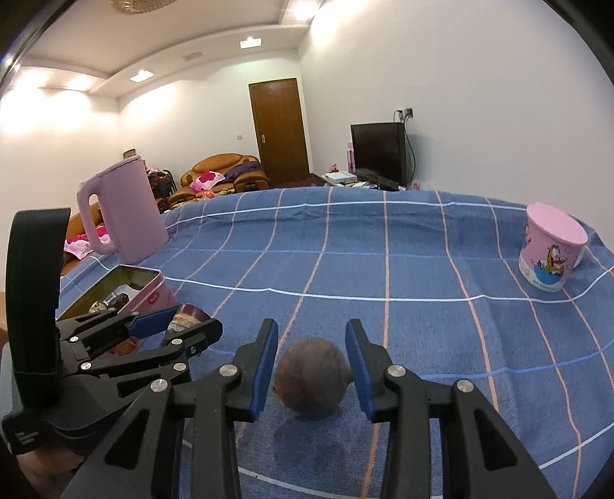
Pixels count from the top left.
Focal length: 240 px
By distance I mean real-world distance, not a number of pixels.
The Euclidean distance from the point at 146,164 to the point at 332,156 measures three hundred forty centimetres.
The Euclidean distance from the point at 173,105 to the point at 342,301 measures four hundred seventy-two centimetres.
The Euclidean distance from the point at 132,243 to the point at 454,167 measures one hundred forty-six centimetres.
